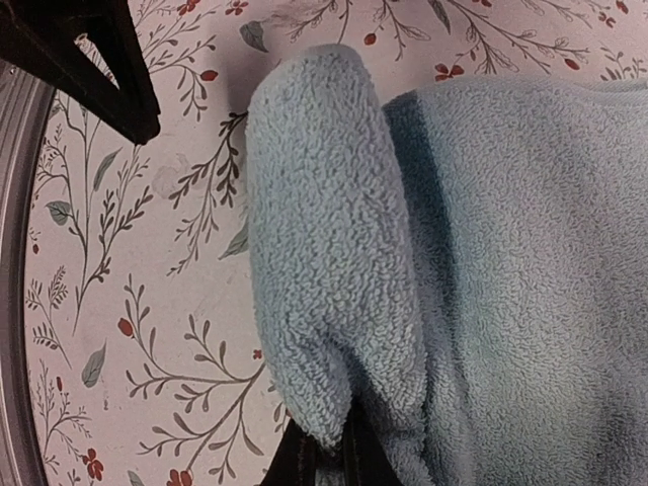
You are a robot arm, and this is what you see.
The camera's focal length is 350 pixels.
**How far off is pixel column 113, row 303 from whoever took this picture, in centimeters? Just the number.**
14

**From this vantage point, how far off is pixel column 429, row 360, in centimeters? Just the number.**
9

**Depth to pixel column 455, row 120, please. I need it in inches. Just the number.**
4

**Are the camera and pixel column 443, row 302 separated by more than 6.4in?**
no

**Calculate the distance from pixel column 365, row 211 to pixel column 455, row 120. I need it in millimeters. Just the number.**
48

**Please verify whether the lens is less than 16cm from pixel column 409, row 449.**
yes

